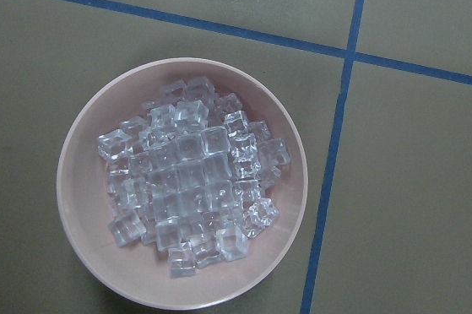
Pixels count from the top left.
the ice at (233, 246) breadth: 3 cm
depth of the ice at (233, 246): 36 cm
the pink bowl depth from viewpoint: 34 cm
